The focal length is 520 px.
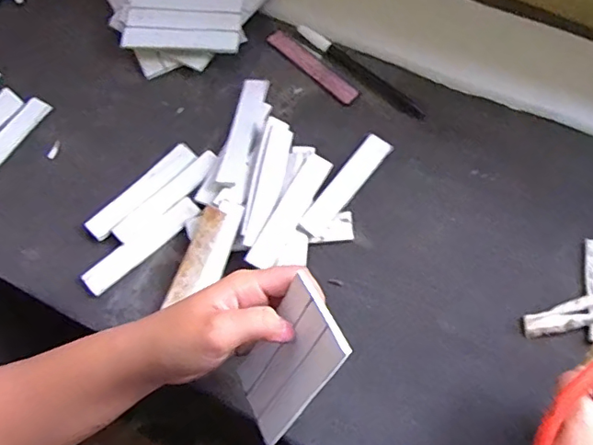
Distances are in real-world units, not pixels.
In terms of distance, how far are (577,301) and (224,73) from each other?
358mm

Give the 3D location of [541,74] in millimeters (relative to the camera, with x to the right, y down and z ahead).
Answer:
(223, -134, 467)

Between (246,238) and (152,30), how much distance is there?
0.223 metres

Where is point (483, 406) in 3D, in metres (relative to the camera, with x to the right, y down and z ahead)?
(0.138, 0.137, 0.382)

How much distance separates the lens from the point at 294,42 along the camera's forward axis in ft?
1.616

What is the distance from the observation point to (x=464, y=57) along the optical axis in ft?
1.573

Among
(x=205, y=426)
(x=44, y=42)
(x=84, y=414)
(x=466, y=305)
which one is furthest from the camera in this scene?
(x=205, y=426)

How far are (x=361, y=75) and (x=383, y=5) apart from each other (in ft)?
0.268

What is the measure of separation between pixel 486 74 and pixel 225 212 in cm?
27.0

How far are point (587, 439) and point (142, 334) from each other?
26.7cm

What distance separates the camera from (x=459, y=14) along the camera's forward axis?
0.493 m

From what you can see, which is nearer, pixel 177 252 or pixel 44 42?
pixel 177 252

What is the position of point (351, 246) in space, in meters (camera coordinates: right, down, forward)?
(0.046, 0.020, 0.426)

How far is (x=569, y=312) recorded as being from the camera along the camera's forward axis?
39.5cm

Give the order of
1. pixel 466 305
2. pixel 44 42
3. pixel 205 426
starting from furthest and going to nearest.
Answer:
pixel 205 426 → pixel 44 42 → pixel 466 305

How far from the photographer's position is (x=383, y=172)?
44.5 centimetres

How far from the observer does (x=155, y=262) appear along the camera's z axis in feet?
1.409

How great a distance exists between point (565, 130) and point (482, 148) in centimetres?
7.5

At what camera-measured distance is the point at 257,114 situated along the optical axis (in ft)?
1.502

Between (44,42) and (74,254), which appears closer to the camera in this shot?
(74,254)

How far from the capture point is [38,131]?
0.475 metres

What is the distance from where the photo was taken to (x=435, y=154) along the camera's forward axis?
1.480 ft

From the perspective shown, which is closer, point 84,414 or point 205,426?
point 84,414
